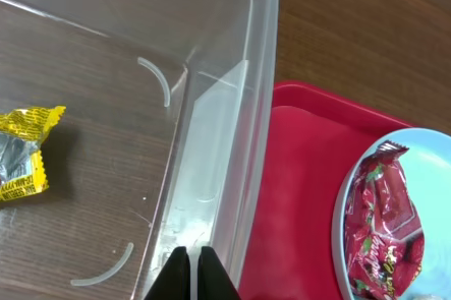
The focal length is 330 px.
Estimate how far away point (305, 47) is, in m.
0.275
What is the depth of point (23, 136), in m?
0.167
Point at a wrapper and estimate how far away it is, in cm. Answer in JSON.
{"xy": [383, 231], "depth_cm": 23.1}
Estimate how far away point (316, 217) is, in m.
0.233
